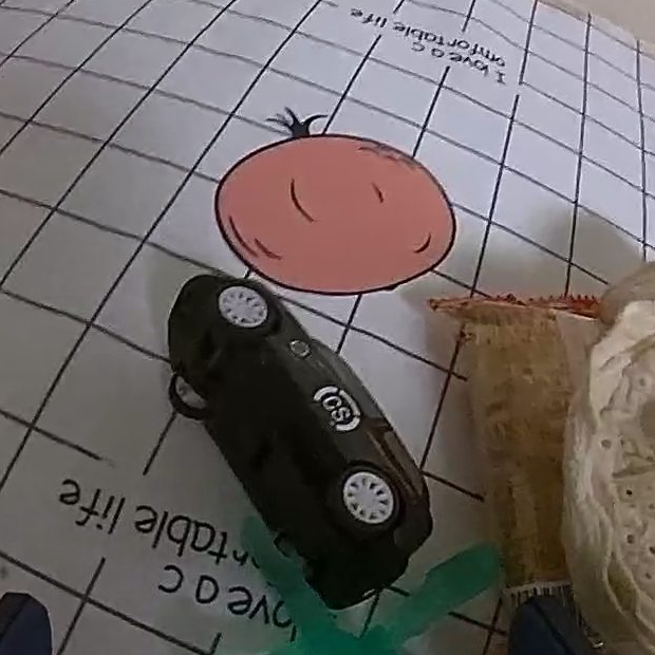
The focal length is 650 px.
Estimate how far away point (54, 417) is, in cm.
14.5
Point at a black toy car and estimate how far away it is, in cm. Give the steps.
Pixel: (298, 428)
Opposite edges: (184, 285), (402, 570)
Size in pixels = √((402 − 184)² + (570 − 285)²) = 359 px
True size ≈ 7.3 cm
Distance = focal length × true size / size in pixels = 650 × 7.3 / 359 = 13.2 cm
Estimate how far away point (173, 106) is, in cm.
18.9
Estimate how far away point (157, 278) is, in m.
0.163
